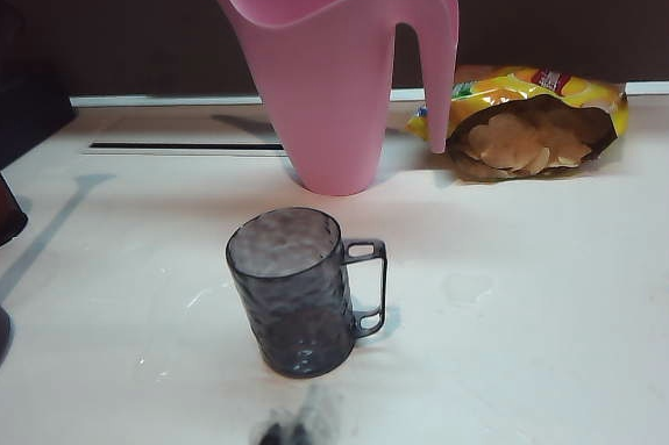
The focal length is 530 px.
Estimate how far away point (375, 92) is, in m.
0.486
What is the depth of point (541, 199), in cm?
50.6
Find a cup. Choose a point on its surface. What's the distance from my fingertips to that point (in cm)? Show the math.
Where the fingertips would meet: pixel (287, 435), depth ≈ 9.6 cm
Cup: pixel (290, 257), depth ≈ 34.2 cm
Forward = object depth - fingertip depth = 34.2 - 9.6 = 24.6 cm
Right of the fingertips ≈ -2.1 cm
Down from the fingertips ≈ -1.9 cm
Straight-line distance = √(forward² + right² + down²) = √(24.6² + (-2.1)² + (-1.9)²) = 24.8 cm
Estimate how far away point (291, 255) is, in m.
0.343
